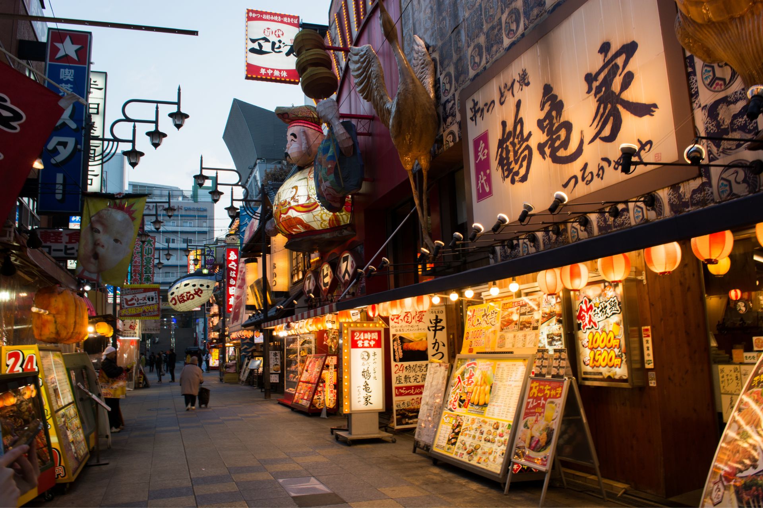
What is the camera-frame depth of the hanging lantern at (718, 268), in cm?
728.5
